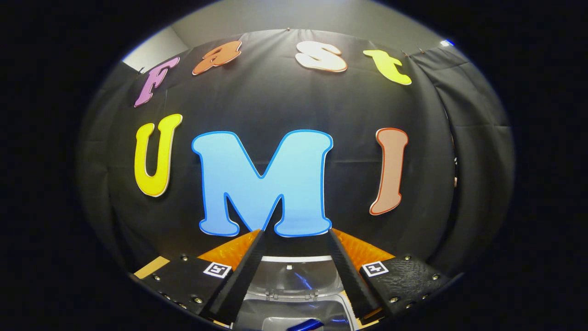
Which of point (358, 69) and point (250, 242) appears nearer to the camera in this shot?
point (250, 242)

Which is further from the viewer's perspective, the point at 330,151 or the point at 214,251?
the point at 330,151

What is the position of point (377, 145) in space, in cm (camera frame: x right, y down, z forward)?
(22.0, -7.5, 34.0)

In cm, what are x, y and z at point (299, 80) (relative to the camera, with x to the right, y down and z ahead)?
(1.2, -28.7, 34.1)

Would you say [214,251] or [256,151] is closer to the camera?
[214,251]

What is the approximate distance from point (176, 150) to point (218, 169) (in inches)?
6.62

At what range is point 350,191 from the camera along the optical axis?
336 mm

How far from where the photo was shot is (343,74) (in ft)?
1.16

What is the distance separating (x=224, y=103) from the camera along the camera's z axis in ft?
1.06

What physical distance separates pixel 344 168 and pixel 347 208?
0.11 metres

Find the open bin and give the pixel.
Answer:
[294, 312]

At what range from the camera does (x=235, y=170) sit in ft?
1.02

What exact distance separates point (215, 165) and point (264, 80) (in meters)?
0.30

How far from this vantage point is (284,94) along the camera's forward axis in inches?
13.15

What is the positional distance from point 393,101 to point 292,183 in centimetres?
44.5

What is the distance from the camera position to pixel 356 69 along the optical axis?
0.36m

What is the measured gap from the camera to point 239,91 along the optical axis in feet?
1.08

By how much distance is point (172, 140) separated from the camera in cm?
31.1
